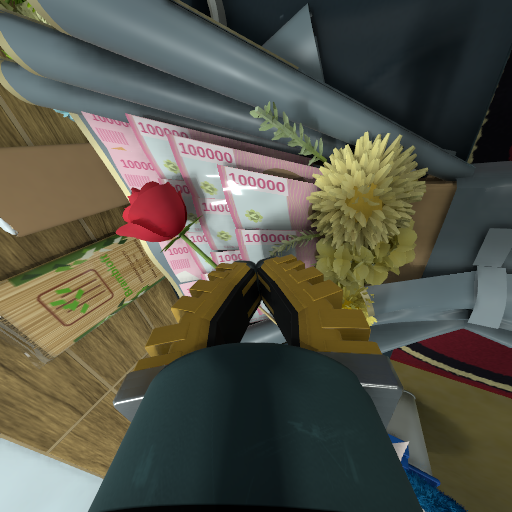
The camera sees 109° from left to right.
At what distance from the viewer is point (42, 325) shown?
0.894 ft

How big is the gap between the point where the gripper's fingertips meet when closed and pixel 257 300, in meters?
0.009

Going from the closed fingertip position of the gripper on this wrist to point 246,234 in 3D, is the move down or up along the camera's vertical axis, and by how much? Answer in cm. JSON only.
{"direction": "up", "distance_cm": 3.8}

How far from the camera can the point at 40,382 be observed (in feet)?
1.026

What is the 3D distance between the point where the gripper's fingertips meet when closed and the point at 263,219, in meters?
0.059

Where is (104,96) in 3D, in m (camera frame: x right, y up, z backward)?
(-0.127, 0.134, -0.152)

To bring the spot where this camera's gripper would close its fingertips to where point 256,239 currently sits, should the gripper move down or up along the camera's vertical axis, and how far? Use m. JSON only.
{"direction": "up", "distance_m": 0.034}

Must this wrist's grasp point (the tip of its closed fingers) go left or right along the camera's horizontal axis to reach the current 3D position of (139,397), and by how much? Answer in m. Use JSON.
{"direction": "left", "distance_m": 0.035}

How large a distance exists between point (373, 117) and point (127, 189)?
27.1 cm

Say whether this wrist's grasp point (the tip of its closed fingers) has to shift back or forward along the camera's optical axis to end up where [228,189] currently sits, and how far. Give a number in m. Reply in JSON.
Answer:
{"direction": "forward", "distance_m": 0.024}

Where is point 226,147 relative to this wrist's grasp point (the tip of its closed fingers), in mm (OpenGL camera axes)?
(-24, 100, -17)

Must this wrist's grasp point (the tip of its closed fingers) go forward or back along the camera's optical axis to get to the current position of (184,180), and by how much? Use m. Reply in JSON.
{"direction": "forward", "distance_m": 0.035}

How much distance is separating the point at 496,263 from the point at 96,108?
322 millimetres

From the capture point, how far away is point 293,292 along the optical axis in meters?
0.082

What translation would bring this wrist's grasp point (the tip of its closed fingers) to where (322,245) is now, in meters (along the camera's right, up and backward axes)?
(0.048, 0.028, -0.019)

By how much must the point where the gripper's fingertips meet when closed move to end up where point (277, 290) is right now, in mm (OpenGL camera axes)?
(9, 3, 28)

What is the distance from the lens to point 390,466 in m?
0.032

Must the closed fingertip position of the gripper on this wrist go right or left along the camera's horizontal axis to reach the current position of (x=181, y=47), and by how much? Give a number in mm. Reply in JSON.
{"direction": "left", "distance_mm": 40}

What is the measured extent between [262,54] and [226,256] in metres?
0.142

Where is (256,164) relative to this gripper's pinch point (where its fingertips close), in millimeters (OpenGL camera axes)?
(-2, 88, -19)
